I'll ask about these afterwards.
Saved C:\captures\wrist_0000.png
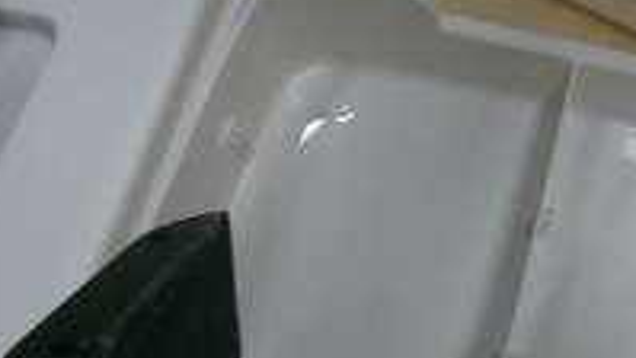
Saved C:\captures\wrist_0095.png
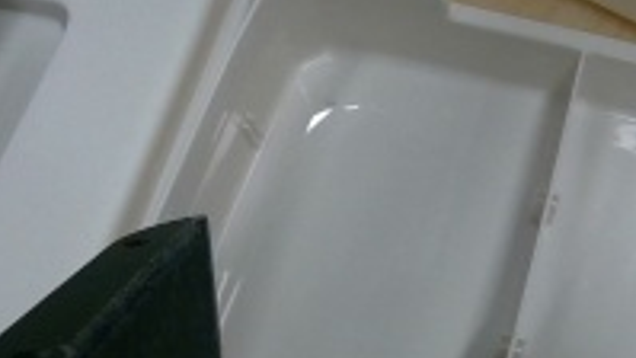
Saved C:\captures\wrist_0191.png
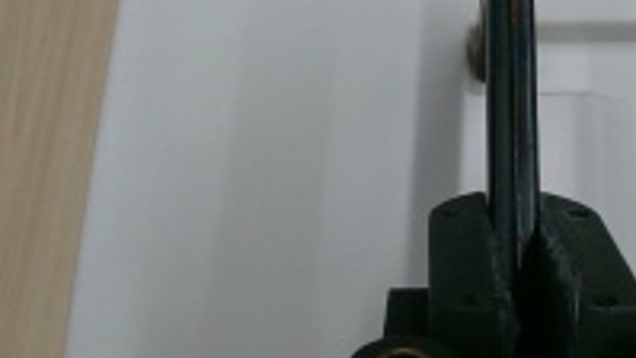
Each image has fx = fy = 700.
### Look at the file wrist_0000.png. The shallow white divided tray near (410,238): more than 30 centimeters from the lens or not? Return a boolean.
False

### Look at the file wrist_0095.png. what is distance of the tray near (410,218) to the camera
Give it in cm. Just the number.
18.6

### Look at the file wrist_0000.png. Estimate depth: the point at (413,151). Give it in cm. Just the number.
19.4

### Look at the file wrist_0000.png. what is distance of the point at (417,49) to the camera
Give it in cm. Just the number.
19.6

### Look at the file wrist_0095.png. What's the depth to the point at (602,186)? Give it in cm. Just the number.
18.1

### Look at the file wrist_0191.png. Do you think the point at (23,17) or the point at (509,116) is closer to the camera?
point at (509,116)

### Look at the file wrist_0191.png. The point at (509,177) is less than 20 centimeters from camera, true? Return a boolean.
True

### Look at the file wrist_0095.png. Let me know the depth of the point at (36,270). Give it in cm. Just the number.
16.5

